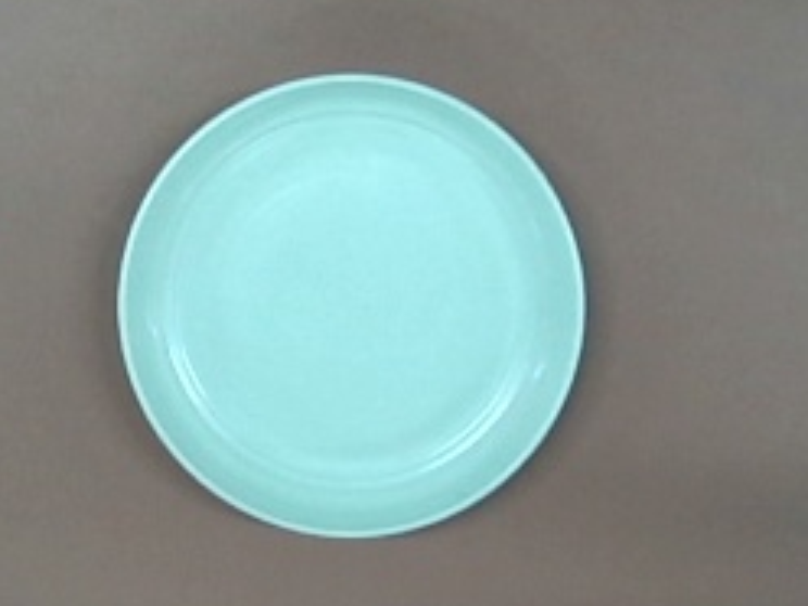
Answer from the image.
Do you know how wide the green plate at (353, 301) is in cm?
20.1 cm

